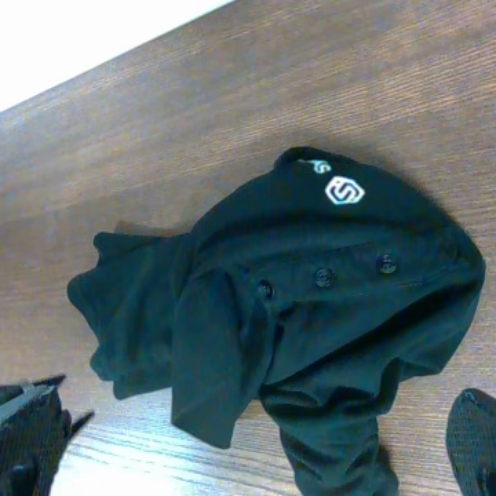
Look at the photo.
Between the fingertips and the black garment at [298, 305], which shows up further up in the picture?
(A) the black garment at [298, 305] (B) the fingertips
(A) the black garment at [298, 305]
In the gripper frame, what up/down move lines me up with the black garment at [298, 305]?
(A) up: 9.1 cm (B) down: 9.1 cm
(B) down: 9.1 cm
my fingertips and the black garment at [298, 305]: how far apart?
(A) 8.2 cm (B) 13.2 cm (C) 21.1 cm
(C) 21.1 cm
